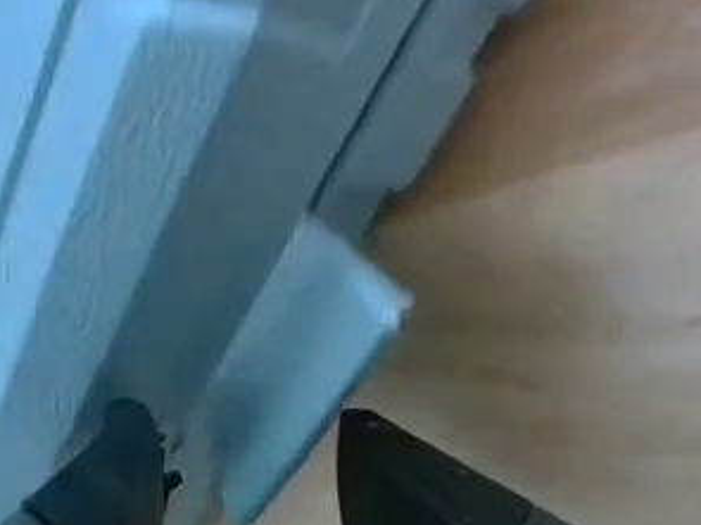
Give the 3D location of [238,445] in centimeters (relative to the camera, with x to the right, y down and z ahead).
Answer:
(-1.5, 2.5, 10.6)

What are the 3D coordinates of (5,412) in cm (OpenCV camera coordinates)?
(-4.7, 2.1, 10.0)

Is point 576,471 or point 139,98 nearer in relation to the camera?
point 139,98

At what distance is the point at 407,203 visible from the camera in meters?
0.121

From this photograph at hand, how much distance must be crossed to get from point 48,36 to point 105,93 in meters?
0.014

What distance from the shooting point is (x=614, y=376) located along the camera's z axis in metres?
0.103

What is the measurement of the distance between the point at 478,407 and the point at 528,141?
37mm

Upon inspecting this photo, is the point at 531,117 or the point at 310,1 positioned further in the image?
the point at 531,117

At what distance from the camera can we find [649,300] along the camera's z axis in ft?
0.329

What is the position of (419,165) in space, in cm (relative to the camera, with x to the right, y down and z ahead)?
(0.9, -1.3, 11.2)

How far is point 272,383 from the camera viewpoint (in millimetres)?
102

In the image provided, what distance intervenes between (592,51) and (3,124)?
75 millimetres

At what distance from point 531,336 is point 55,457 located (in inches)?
2.65

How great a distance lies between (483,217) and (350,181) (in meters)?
0.020

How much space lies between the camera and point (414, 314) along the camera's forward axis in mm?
120

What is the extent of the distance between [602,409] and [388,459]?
3.1 cm

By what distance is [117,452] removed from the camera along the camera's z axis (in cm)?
8.3

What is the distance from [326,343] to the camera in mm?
96

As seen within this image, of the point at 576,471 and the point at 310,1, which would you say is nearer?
the point at 310,1

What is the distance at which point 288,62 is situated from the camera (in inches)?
3.37

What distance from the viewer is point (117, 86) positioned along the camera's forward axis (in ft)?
0.264
